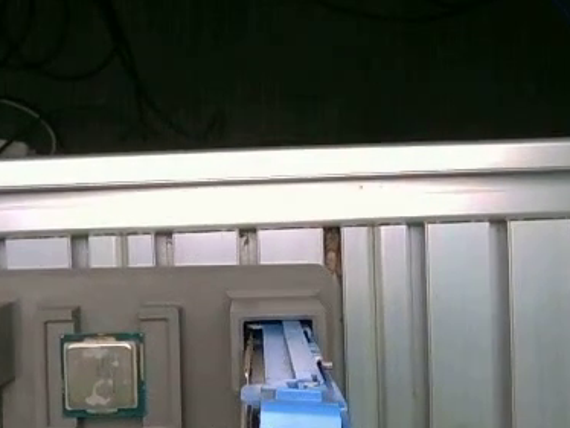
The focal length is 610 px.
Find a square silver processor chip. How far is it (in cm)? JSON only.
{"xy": [102, 376], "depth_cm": 26.6}
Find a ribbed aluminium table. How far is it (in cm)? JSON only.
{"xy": [534, 354], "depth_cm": 28.9}
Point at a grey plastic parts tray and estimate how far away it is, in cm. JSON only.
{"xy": [185, 291], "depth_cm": 27.8}
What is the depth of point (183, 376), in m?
0.277
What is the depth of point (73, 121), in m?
1.123
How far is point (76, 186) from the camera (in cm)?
28.5
